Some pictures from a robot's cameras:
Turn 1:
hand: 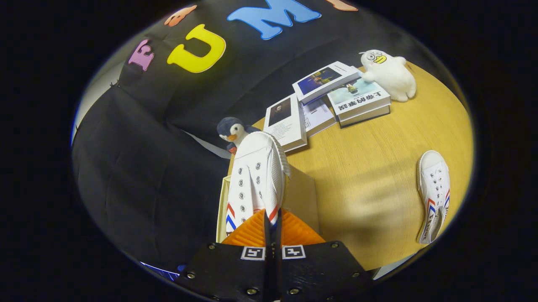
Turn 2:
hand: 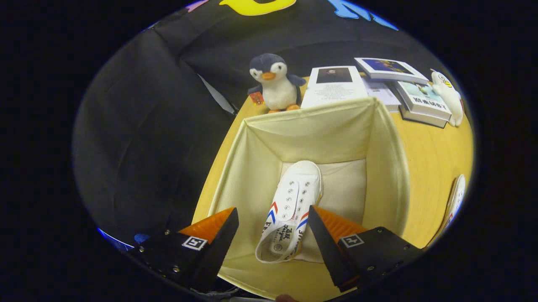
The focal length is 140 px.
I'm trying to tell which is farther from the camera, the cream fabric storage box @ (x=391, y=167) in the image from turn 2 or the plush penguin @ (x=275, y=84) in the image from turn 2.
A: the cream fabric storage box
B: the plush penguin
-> B
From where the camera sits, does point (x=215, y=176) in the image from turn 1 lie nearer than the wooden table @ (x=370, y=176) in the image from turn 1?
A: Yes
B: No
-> B
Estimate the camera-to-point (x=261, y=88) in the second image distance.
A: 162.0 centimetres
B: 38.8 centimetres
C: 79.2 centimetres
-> B
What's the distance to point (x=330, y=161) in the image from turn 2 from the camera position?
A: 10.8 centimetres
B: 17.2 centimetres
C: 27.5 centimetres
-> C
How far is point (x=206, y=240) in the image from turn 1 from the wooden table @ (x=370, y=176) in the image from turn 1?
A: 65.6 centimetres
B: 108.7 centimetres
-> B
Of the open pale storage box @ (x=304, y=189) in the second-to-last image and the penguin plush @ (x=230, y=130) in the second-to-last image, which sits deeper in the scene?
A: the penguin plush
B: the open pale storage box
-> A
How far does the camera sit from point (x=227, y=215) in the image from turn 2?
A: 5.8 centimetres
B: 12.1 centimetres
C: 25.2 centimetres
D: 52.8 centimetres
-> B
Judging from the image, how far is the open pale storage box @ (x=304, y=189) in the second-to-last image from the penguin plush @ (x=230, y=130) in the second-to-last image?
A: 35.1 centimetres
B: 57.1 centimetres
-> A
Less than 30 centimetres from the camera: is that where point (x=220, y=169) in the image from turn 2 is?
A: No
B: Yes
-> A
